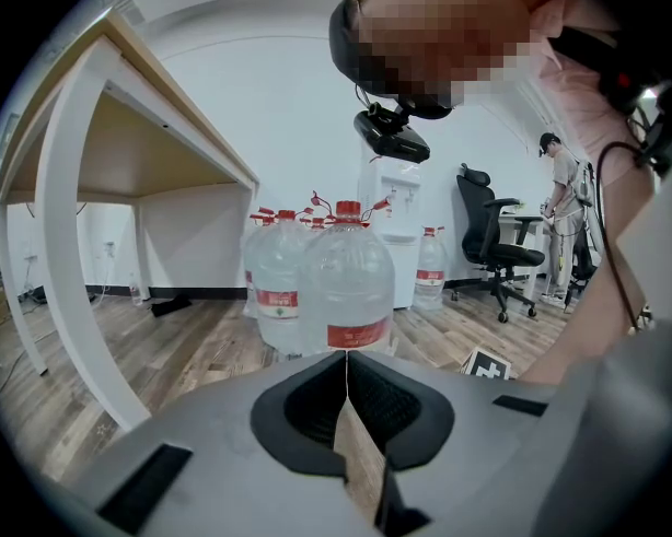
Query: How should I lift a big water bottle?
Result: Hold its handle and support the base.
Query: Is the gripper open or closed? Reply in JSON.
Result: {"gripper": "closed"}
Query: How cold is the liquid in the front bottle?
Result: I can't tell its temperature from the photo.
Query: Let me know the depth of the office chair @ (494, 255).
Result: 0.793 m
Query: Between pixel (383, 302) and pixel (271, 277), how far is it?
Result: 0.337 m
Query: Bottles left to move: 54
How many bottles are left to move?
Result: There are 54 bottles left to move.
